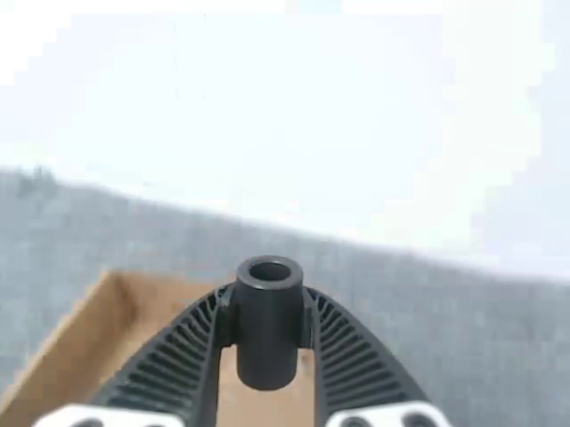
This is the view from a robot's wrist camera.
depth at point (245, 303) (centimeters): 10.9
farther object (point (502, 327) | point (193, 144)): point (193, 144)
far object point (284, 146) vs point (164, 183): point (164, 183)
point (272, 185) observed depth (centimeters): 41.0
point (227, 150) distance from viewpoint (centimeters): 39.6
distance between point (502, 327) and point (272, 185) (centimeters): 24.2
